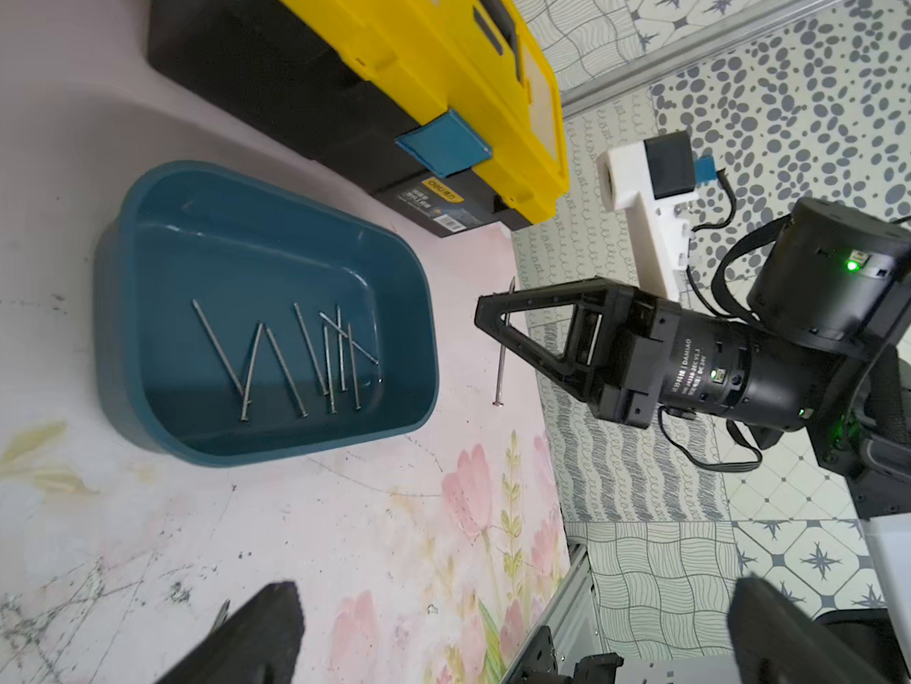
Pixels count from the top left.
Sideways distance, fingertips to the nail at pixel (195, 300)? (in mm) Answer in JSON. Count right as positive.
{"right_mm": -214}
Would the gripper still be short of the nail at pixel (195, 300) after advancing 300 mm in the direction it points? Answer in JSON.
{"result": false}
